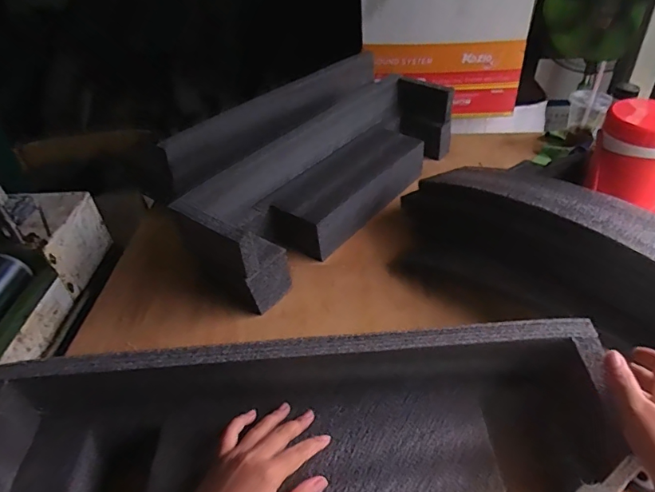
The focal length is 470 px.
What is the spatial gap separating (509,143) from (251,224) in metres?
0.696

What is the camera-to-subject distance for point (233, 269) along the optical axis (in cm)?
79.0

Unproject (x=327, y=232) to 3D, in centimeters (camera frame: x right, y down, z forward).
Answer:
(0.2, -2.4, 82.7)

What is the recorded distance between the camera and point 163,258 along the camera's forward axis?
0.812 meters

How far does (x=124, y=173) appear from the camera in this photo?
1531mm

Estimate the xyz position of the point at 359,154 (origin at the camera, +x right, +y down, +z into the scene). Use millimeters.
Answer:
(68, -187, 971)

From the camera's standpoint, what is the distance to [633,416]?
1.205 ft

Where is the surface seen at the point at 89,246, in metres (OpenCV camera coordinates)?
(-0.437, 0.002, 0.912)

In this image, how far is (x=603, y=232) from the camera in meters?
0.590

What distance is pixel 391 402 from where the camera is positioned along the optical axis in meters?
0.523

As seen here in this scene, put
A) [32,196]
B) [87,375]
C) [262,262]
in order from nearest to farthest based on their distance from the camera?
[87,375], [262,262], [32,196]

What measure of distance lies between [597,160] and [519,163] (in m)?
0.291

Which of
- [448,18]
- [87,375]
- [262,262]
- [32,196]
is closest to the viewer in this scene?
[87,375]

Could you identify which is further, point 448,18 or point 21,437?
point 448,18

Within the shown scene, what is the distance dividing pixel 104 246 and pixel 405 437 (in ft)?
2.357

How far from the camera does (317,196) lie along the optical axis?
85.4 centimetres

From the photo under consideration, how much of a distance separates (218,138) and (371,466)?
672 mm

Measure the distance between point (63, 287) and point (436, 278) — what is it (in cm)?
62.4

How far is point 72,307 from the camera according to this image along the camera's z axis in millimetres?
852

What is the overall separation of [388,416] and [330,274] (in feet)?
1.075

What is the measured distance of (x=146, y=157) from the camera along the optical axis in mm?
1550

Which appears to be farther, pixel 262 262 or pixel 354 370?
pixel 262 262
